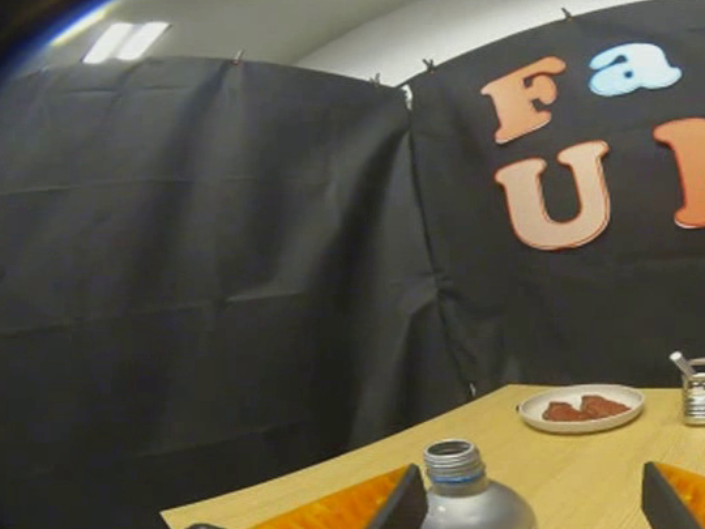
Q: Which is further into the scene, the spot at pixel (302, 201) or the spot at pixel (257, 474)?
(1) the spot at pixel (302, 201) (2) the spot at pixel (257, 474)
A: 1
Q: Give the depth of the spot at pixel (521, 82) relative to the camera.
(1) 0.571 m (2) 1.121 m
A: 2
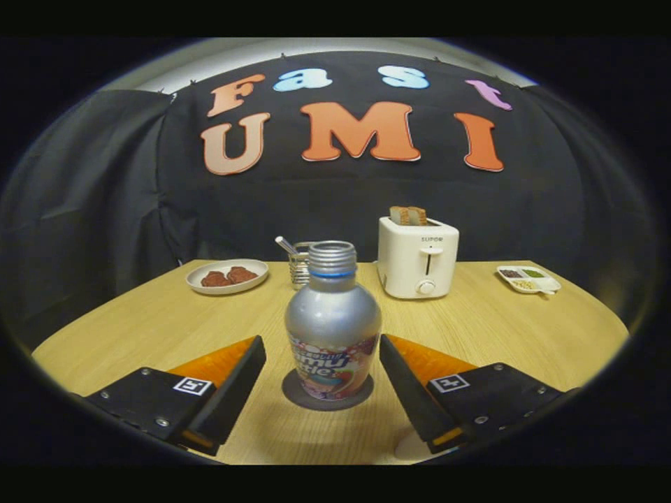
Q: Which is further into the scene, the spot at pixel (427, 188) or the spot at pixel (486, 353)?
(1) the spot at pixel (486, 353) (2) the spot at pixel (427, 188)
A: 2
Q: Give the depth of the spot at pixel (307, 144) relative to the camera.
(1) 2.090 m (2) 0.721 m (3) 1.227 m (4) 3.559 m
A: 2
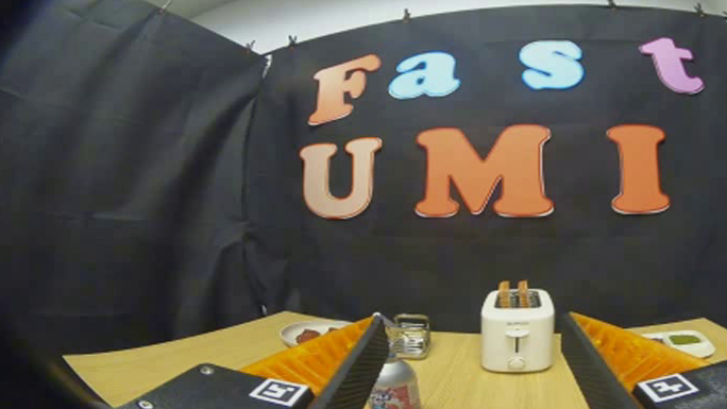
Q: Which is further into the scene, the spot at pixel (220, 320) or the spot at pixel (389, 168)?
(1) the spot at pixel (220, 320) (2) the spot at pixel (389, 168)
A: 1
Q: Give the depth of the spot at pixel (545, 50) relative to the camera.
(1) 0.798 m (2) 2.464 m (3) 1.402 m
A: 1
